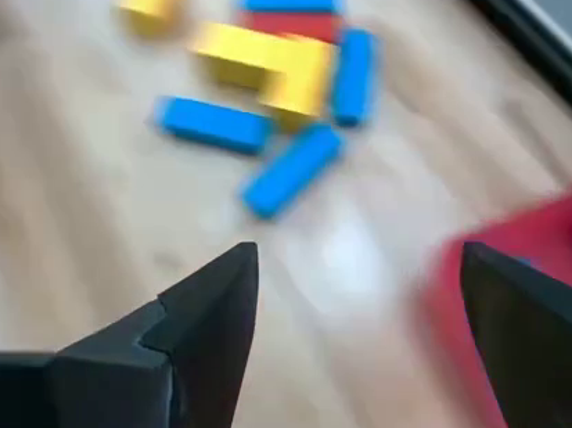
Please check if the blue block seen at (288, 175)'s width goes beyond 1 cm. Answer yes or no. yes
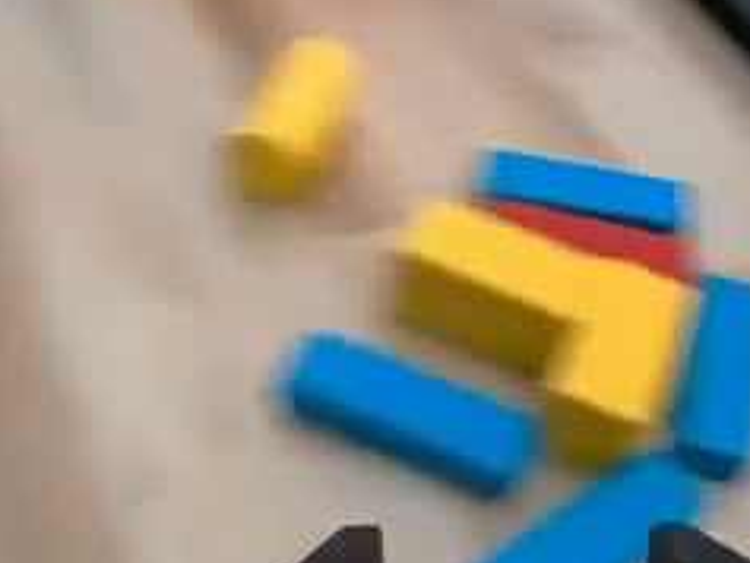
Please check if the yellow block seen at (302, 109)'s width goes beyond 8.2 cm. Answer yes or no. no
